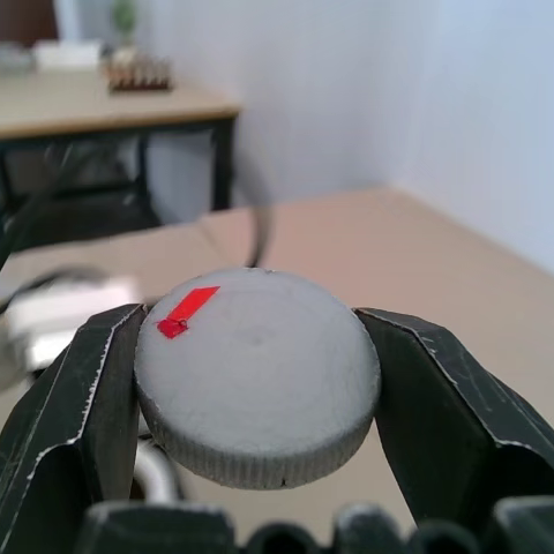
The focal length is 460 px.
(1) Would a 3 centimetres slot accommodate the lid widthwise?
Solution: No.
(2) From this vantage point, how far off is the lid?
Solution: 8.4 centimetres.
